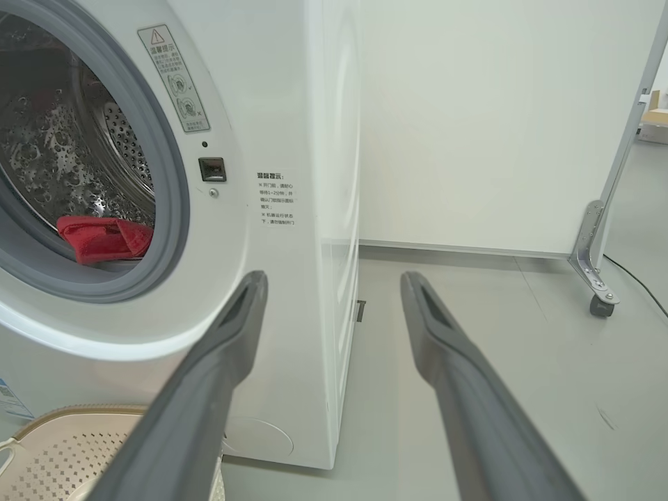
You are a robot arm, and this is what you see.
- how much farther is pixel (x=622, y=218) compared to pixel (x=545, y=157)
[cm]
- 48.9 cm.
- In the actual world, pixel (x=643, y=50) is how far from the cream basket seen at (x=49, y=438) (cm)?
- 120.8 cm.
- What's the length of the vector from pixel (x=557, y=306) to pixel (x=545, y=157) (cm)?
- 35.7 cm.
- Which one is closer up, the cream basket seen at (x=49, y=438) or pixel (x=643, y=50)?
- The cream basket seen at (x=49, y=438).
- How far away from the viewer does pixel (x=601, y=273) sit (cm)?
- 96.0 cm.
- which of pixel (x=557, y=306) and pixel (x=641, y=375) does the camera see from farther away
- Pixel (x=557, y=306).
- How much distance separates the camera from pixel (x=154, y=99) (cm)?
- 28.0 cm.
